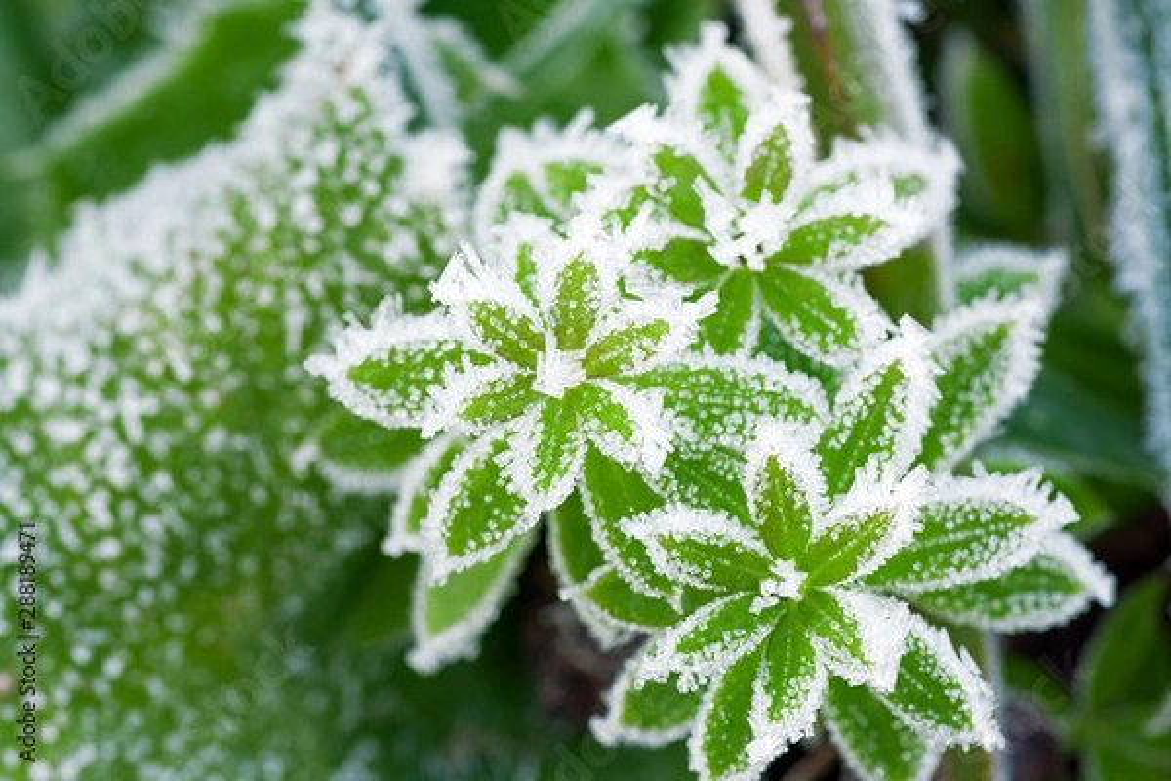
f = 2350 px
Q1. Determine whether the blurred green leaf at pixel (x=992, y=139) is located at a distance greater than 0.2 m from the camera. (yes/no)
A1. No

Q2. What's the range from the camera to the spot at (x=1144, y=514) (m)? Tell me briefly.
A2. 0.147 m from the camera.

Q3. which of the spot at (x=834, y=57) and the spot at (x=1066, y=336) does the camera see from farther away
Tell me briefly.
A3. The spot at (x=1066, y=336).

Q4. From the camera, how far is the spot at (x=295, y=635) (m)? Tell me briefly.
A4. 0.132 m from the camera.

